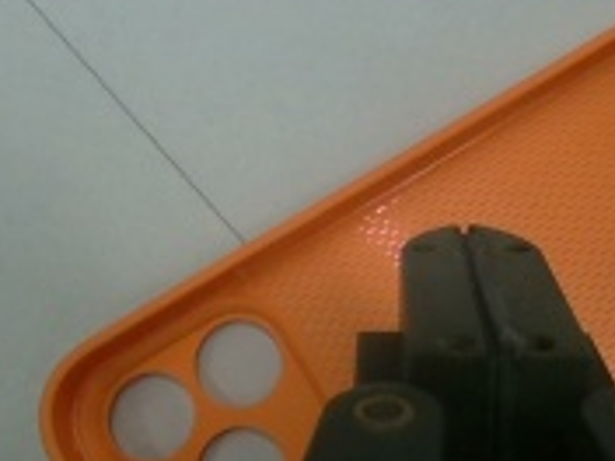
1. The surface at (288, 281) is how far from the surface at (553, 260)? Report lengths in cm. Just the number.
5.3
2. What is the distance between the camera and the surface at (288, 281)? Report lengths in cm. Just the number.
15.2
3. depth from camera for the surface at (407, 172)
Report lengths in cm. Just the number.
15.3
4. Estimate the distance between the camera and the surface at (553, 260). Report lengths in cm. Just the number.
14.6
5. How much is the distance from the surface at (609, 193) to the surface at (407, 172)? Report lengths in cm. Just the number.
4.1
